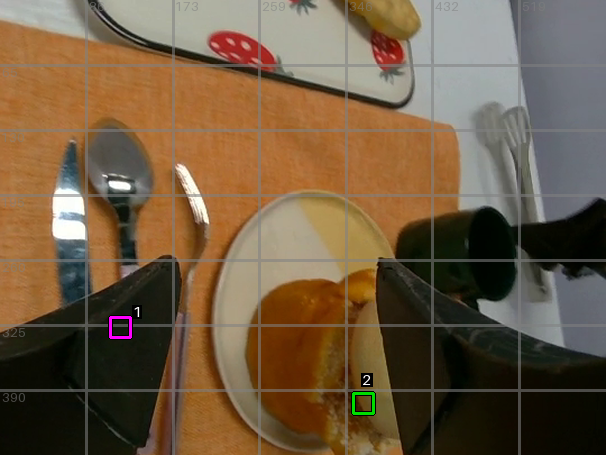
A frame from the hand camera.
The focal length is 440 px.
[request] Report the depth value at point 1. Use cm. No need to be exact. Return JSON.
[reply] {"answer_cm": 10}
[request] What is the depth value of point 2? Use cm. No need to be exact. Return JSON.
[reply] {"answer_cm": 25}
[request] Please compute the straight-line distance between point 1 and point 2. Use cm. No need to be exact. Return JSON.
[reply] {"answer_cm": 19}
